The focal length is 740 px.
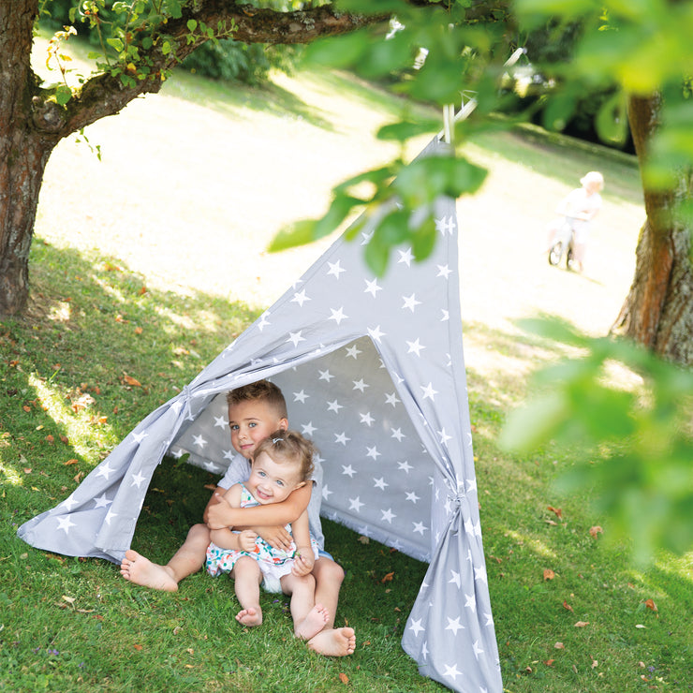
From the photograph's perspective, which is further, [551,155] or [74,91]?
[551,155]

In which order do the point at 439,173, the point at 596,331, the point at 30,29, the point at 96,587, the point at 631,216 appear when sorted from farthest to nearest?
the point at 631,216 → the point at 596,331 → the point at 30,29 → the point at 96,587 → the point at 439,173

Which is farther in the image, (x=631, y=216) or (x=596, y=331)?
(x=631, y=216)

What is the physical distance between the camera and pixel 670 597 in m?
4.79

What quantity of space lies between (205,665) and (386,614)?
1115mm

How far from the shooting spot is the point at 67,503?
3.38 meters

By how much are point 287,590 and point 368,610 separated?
47cm

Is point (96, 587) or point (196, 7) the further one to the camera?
point (196, 7)

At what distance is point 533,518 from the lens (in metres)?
5.28

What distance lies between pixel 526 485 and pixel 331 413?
6.82 feet

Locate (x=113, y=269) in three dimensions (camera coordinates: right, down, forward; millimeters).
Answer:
(-2256, -749, 7199)

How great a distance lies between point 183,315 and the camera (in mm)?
6836

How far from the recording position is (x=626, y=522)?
890mm

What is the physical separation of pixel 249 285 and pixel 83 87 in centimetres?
385

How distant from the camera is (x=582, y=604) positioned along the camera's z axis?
4.42 metres

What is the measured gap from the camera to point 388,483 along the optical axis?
4.39 m

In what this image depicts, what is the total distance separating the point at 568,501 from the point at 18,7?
16.5 feet

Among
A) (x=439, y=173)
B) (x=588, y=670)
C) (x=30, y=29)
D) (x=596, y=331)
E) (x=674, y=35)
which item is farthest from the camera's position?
(x=596, y=331)

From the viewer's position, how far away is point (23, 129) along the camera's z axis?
4.62 m

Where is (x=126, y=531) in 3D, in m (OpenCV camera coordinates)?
(-0.99, 0.83, 3.34)

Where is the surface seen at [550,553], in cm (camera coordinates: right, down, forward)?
(134, 137, 490)

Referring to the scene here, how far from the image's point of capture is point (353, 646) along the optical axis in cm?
321

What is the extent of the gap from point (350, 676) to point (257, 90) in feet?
64.6
